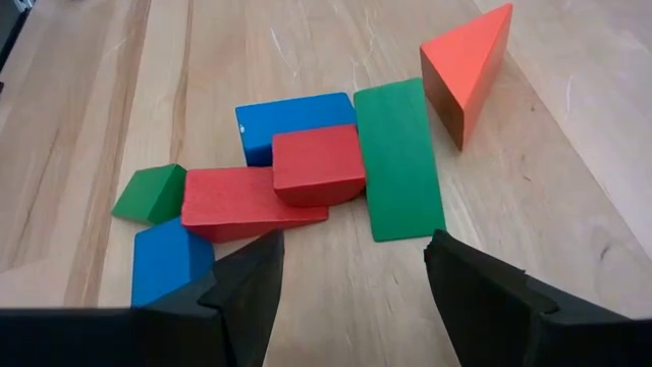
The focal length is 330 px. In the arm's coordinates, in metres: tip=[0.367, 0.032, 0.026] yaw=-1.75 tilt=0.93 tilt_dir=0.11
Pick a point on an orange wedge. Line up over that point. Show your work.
Orange wedge: pixel (468, 66)
Spot straight below the gripper: (380, 267)
Gap right in the image ≈ 0.047 m
Gap up in the image ≈ 0.068 m
Image right, in the arm's axes = (cos(yaw), sin(yaw)) = (cos(-1.75), sin(-1.75)) = (-0.178, -0.984)
Image up, in the arm's axes = (-sin(yaw), cos(yaw)) = (0.984, -0.178)
Move = gap right * image right + gap up * image up = 0.047 * (-0.178, -0.984) + 0.068 * (0.984, -0.178) = (0.059, -0.058) m
Target = tip + move = (0.367, 0.032) + (0.059, -0.058) = (0.426, -0.026) m
Distance to move = sqrt(0.059^2 + (-0.058)^2) = 0.083 m
Lined up before moving (within 0.02 m)? 0.083 >= 0.02, so no
